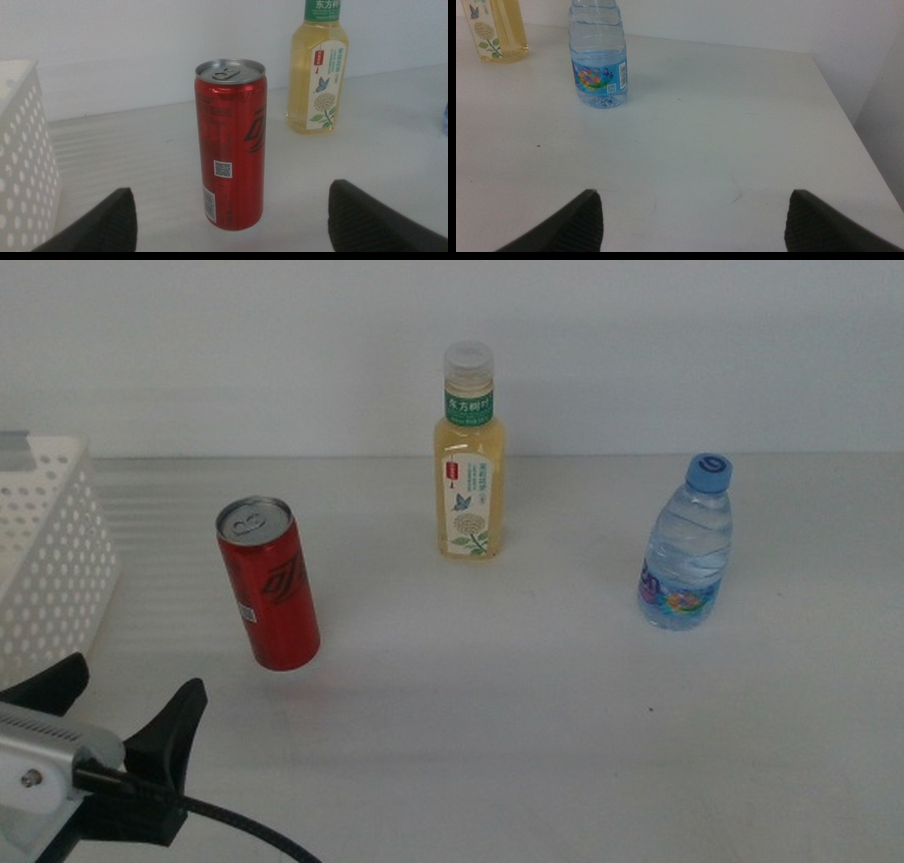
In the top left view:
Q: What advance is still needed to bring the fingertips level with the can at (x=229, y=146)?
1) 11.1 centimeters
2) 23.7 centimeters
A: 1)
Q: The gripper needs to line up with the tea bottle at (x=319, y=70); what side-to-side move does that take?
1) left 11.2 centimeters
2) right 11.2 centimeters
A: 2)
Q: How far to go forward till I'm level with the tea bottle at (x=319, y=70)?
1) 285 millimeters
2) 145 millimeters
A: 1)
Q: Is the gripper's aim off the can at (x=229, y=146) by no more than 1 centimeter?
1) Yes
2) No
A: 2)
